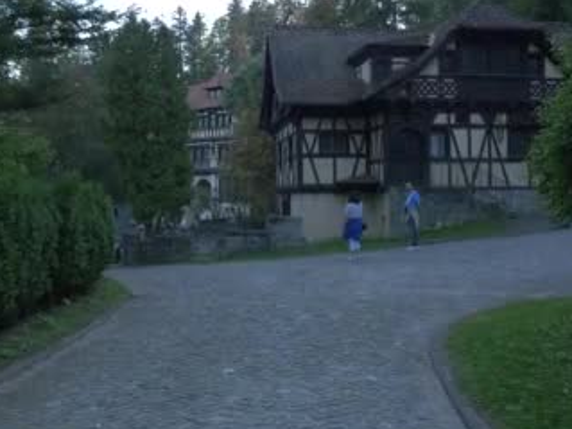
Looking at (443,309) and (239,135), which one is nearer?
(443,309)

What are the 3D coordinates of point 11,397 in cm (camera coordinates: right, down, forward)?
(-254, 169, 863)

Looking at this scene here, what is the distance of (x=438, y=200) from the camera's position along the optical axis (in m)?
34.7

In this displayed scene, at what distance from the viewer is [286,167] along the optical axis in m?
40.8

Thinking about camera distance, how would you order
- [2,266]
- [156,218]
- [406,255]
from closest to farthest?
[2,266]
[406,255]
[156,218]

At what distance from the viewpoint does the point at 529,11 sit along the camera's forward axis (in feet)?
169

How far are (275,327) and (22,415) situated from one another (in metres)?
4.85

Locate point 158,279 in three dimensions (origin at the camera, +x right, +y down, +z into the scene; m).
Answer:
(-2.98, 1.51, 21.78)

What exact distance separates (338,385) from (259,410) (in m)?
1.19

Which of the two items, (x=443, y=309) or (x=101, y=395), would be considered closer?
(x=101, y=395)

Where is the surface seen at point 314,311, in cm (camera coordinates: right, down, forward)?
(42, 142, 1375)

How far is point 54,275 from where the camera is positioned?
14.0 meters

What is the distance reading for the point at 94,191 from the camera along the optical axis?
16709 mm

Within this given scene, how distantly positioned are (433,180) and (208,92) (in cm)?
4142

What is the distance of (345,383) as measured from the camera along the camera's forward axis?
880cm

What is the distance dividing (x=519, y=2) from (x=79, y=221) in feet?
144

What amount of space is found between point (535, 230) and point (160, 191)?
16.3m

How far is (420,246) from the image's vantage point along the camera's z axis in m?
27.6

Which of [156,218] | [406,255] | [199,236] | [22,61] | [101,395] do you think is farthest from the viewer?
[156,218]

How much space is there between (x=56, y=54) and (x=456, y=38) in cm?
1975

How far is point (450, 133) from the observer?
117 feet

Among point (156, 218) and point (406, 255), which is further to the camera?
point (156, 218)

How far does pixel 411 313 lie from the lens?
44.4ft
